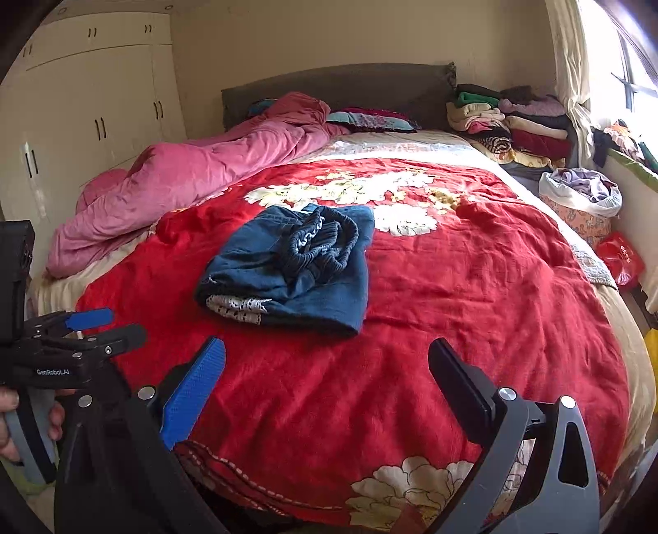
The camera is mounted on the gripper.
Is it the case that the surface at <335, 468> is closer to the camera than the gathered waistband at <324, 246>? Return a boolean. True
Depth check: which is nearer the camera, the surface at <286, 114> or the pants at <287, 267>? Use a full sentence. Measured from the camera, the closer of the surface at <286, 114> and the pants at <287, 267> is the pants at <287, 267>.
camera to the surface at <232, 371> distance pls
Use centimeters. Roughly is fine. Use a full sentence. The surface at <232, 371> sits 21 cm from the camera.
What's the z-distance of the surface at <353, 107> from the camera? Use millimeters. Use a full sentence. From the viewpoint of this photo, the surface at <353, 107> is 1761 mm away.
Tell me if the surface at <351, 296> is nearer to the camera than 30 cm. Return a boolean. True
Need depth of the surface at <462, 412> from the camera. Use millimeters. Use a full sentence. The range from the camera to the surface at <462, 412> is 71 mm.
